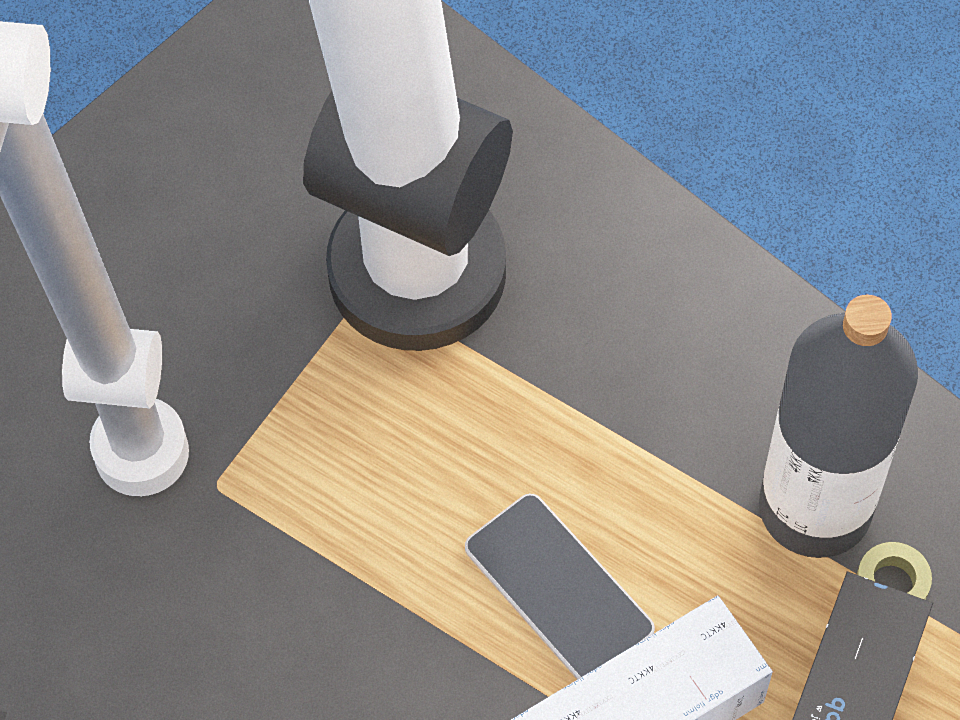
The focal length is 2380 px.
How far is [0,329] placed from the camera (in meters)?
1.922

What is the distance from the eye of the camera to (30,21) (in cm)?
303.8

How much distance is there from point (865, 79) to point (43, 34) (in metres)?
1.806

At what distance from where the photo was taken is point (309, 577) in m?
1.820

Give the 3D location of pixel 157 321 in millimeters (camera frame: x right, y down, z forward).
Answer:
(-260, -31, 1923)

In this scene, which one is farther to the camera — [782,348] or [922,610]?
[782,348]

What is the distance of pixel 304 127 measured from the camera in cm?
200.5

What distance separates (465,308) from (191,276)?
232 millimetres

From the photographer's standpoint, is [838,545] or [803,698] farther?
[838,545]

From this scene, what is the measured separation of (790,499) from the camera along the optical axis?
5.745 ft

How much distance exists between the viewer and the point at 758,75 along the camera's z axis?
298.4 centimetres

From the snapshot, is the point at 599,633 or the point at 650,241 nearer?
the point at 599,633

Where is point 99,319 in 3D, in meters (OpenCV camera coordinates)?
(-0.257, -0.027, 1.610)

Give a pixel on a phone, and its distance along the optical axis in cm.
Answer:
(557, 586), 180.4 cm

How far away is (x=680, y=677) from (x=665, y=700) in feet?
0.068

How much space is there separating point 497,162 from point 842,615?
41.9cm

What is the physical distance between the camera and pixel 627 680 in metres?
1.706

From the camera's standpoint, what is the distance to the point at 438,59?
1601 mm
